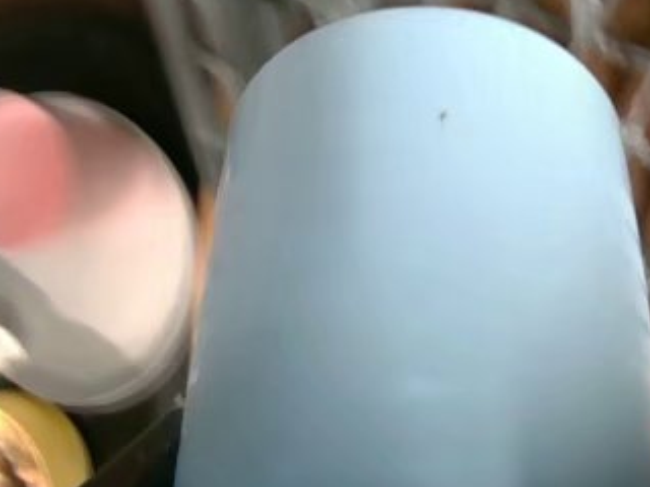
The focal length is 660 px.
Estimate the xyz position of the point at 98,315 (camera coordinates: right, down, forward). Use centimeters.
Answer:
(-14.0, 4.5, 43.7)

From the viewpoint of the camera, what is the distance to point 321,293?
0.229 feet

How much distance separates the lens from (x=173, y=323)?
416 mm

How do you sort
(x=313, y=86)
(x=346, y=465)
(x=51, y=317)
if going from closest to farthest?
(x=346, y=465) < (x=313, y=86) < (x=51, y=317)

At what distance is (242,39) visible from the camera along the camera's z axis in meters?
0.328

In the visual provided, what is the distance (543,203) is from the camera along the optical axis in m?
0.073

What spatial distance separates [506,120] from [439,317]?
0.089 feet

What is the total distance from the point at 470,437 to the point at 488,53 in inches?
1.87

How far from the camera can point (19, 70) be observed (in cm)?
44.1

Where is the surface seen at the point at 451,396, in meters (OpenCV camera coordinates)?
(0.012, 0.015, 0.063)

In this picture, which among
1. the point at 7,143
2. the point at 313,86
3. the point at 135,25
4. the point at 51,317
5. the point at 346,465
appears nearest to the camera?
the point at 346,465

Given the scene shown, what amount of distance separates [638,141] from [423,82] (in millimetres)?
261

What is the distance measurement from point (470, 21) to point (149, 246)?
357mm

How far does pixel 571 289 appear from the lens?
2.75 inches

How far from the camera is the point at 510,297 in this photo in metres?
0.067

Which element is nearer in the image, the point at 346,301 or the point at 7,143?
the point at 346,301

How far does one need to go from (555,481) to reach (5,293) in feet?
1.505

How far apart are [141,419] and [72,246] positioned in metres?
0.117

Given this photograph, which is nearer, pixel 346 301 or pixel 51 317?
pixel 346 301

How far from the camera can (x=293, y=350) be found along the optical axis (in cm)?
6.9

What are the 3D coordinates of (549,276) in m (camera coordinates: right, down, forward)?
(0.024, 0.004, 0.070)

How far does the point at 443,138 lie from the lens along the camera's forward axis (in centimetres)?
7.5

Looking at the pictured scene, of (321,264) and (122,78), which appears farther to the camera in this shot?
(122,78)
